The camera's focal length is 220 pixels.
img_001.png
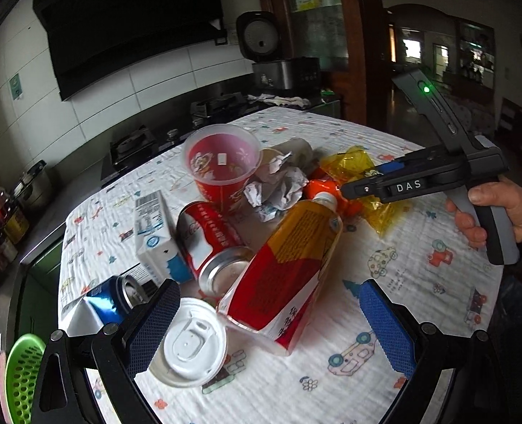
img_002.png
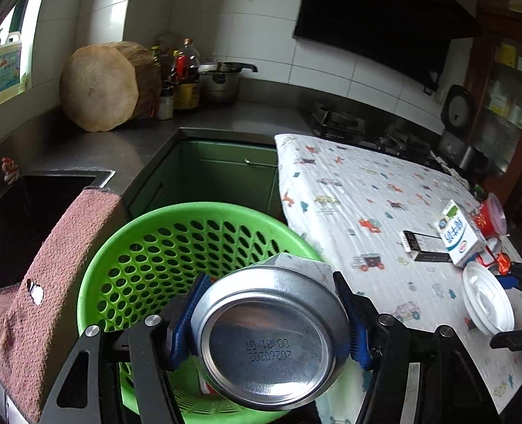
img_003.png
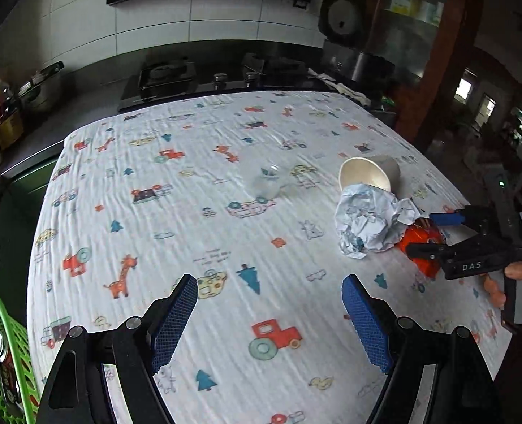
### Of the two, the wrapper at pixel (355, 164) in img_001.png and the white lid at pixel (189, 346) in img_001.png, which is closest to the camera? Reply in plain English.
the white lid

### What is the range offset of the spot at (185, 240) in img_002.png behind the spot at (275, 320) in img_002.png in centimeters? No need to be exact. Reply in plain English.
Roughly 23 cm.

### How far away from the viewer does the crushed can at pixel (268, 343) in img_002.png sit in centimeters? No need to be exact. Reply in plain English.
Its depth is about 8 cm.

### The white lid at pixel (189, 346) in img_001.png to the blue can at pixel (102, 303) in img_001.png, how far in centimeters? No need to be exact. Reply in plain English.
Close to 10 cm.

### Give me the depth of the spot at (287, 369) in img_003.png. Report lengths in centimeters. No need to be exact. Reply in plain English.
Maybe 15 cm.

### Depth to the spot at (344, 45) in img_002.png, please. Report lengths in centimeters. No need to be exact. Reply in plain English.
It's roughly 80 cm from the lens.

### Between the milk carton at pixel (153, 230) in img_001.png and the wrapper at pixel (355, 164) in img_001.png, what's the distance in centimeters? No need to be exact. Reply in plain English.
Somewhere around 23 cm.

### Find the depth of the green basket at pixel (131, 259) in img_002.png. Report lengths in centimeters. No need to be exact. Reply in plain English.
The green basket at pixel (131, 259) in img_002.png sits about 24 cm away.

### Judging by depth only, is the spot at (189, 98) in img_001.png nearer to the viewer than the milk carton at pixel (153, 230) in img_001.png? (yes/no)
No

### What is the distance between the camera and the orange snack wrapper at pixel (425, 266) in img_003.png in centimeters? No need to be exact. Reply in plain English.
20 cm from the camera.

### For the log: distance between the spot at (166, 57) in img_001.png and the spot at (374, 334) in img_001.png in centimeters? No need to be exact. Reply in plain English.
Around 128 cm, point to point.

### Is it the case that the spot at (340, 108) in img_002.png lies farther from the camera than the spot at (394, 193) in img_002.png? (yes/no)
Yes

